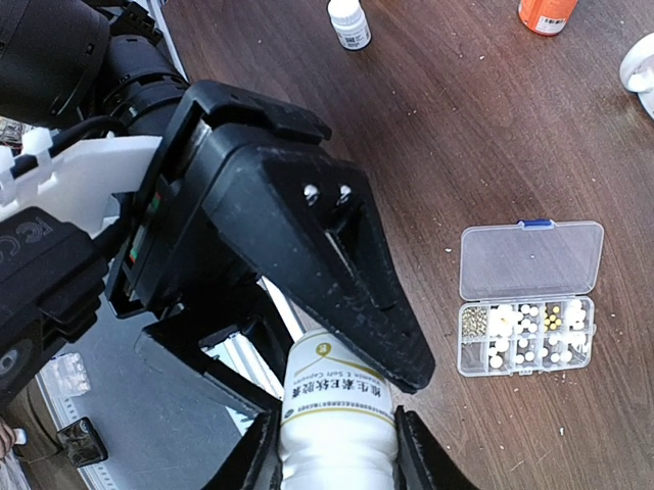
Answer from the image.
Between the white bottle located at [337, 409] and the point at [538, 402], the one that comes first in depth is the white bottle located at [337, 409].
The distance from the open organizer box located at [530, 263] to the point at [413, 182] is 131 millimetres.
The distance separating the white bottle located at [337, 409] and the point at [278, 76] is roughly 352 millimetres.
distance from the point at [538, 402] to the point at [152, 187] is roughly 347 millimetres
The camera sees the open organizer box located at [530, 263] at a depth of 274 millimetres.
The real-world distance between the point at [547, 181] and the point at [633, 194] is approximately 100 millimetres.
Of the point at [413, 182] and the point at [152, 187], the camera is closer to the point at [152, 187].
The photo places the point at [435, 164] at a depth of 300 millimetres.
